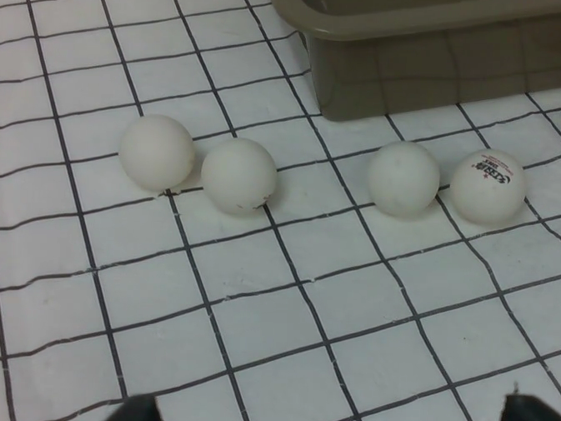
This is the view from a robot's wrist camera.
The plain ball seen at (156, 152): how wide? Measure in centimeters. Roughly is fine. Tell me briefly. Best guess: 4 cm.
